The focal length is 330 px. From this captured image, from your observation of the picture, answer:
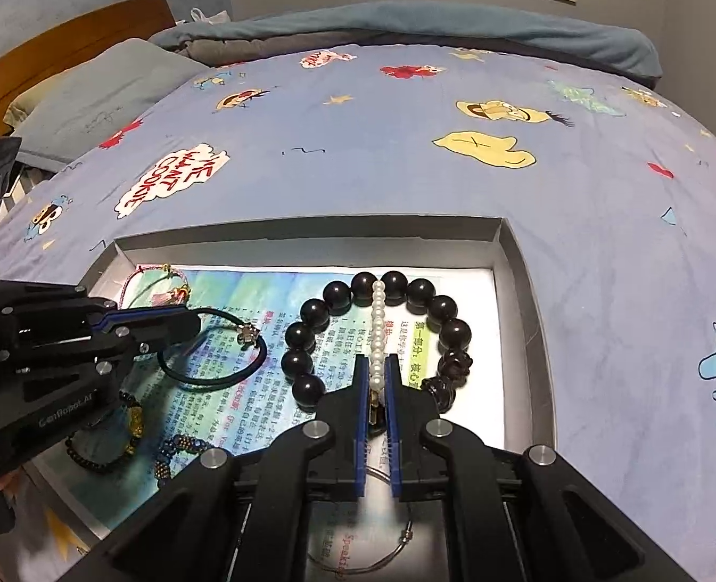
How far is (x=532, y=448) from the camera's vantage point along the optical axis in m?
0.067

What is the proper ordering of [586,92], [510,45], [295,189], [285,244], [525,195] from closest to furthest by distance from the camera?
[285,244] < [525,195] < [295,189] < [586,92] < [510,45]

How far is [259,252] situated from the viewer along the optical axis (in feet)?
0.640

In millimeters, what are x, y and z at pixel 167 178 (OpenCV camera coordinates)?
(-236, -136, 338)

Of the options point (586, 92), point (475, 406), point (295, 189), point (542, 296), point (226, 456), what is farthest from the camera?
point (586, 92)

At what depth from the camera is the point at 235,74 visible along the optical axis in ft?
2.309

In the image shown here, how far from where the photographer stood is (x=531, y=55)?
0.672m

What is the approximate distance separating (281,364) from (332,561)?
9.0 centimetres

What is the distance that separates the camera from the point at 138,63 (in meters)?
0.712

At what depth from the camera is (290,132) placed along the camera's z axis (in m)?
0.364

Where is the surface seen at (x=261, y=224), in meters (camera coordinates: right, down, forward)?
(-0.057, -0.038, 0.184)

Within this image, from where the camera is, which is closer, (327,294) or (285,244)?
(327,294)

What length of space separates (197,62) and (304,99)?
2.694ft

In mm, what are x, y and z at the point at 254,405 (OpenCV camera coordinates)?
(-49, 53, 141)

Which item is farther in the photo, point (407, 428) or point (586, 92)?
point (586, 92)

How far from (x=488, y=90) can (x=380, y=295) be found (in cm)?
45.8

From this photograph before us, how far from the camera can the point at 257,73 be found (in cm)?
67.2

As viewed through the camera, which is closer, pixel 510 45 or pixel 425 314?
pixel 425 314

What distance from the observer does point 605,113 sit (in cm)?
35.4

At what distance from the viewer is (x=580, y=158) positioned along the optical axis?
0.836ft

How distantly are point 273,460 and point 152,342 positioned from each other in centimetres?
10.2

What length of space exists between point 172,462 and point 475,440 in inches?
5.34

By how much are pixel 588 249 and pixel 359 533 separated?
20.4 cm
